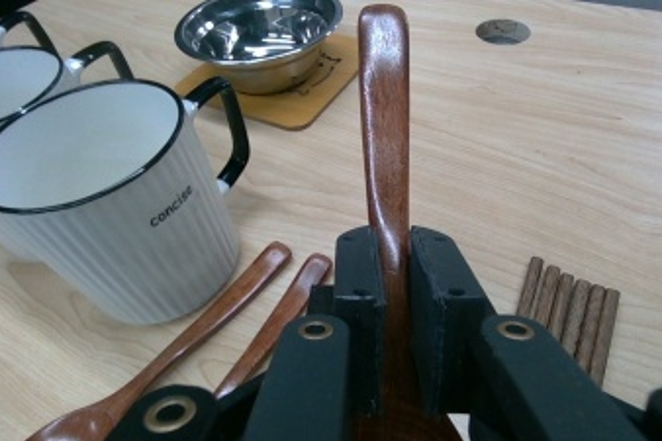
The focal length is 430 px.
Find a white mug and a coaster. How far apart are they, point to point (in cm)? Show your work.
White mug: pixel (89, 173), depth ≈ 22.3 cm
Coaster: pixel (290, 108), depth ≈ 33.7 cm
Offset across the image ≈ 11.2 cm
Depth offset = 33.7 − 22.3 = 11.4 cm
Total distance = √(offset across the image² + depth offset²) = √(11.2² + 11.4²) = 16.0 cm
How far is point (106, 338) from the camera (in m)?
0.23
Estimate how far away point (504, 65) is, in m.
0.36
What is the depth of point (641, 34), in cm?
37.6
